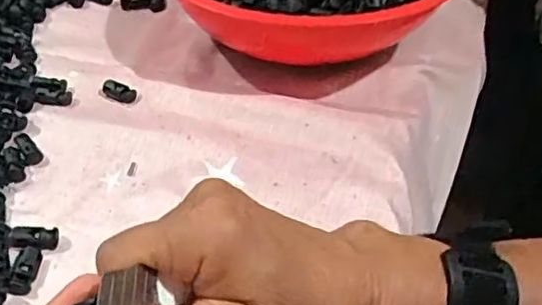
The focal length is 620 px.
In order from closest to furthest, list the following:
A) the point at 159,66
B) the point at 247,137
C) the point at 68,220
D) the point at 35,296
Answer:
1. the point at 35,296
2. the point at 68,220
3. the point at 247,137
4. the point at 159,66

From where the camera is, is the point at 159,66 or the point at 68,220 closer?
the point at 68,220

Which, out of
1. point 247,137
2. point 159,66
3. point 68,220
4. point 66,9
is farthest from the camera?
point 66,9

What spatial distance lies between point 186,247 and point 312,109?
0.796 feet

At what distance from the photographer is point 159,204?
39.1 centimetres

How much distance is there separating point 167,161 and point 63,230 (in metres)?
0.086

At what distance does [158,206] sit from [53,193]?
6.9cm

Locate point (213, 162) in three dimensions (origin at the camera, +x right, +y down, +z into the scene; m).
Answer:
(-0.040, 0.007, 0.421)

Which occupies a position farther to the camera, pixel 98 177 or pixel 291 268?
pixel 98 177

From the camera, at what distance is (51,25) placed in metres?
0.541

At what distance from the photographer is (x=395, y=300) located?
0.269 meters

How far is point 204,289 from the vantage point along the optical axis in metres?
0.235

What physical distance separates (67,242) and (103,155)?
7.4 centimetres

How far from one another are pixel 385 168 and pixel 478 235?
31.2 centimetres

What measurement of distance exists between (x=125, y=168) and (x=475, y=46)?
1.092 ft

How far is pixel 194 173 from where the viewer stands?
41.2cm

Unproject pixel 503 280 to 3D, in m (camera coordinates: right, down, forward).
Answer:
(0.102, 0.057, 0.294)

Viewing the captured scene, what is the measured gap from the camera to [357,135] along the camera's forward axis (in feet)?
1.416

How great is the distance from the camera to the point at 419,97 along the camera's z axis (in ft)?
1.625

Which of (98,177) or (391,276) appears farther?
(98,177)

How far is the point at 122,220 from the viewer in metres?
0.377

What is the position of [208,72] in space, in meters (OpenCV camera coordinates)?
(-0.050, -0.064, 0.495)

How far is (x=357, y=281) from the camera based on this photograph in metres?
0.264
